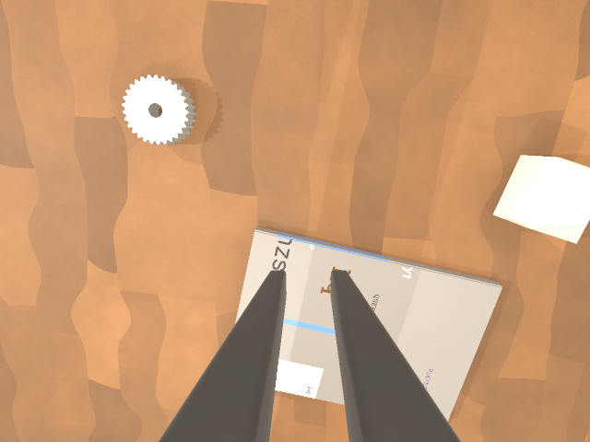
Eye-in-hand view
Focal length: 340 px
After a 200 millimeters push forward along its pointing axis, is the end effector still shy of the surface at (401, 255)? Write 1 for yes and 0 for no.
0
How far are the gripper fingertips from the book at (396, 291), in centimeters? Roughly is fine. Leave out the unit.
13
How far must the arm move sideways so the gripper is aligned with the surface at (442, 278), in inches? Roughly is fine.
right: 4
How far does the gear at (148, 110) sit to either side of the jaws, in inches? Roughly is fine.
left: 4
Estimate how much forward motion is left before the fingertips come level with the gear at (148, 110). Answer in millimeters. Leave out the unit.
99
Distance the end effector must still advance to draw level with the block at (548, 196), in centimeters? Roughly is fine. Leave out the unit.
8
